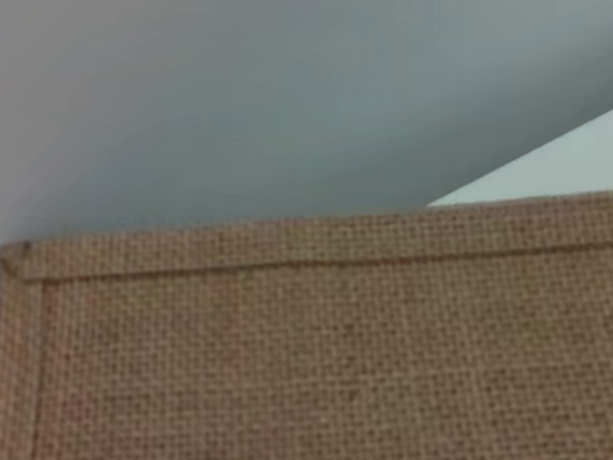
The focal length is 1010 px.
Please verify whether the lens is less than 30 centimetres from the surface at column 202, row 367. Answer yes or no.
yes

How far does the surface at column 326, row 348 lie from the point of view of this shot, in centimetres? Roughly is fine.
Somewhere near 23 centimetres.

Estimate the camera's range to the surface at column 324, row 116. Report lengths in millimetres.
The depth is 272 millimetres.

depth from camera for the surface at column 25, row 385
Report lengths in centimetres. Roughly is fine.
23 centimetres, roughly.

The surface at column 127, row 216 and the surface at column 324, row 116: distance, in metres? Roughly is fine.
roughly 0.06 metres

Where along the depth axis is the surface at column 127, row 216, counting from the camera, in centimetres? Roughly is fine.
I'd estimate 26 centimetres.

